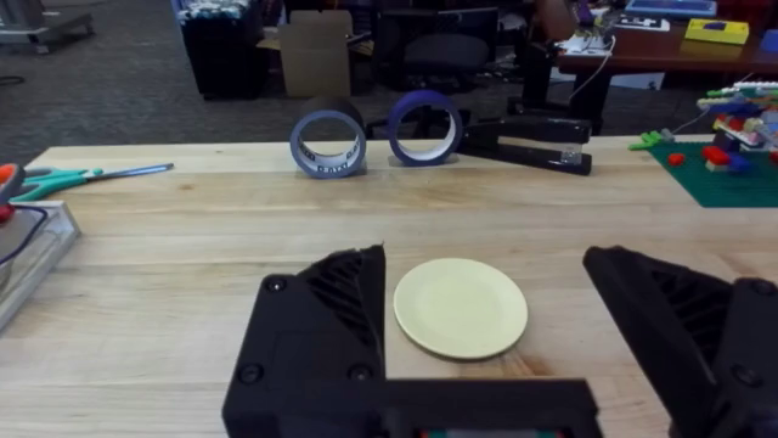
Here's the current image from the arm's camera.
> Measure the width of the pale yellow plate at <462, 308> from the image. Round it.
12 centimetres
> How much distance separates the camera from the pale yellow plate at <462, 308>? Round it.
39 centimetres
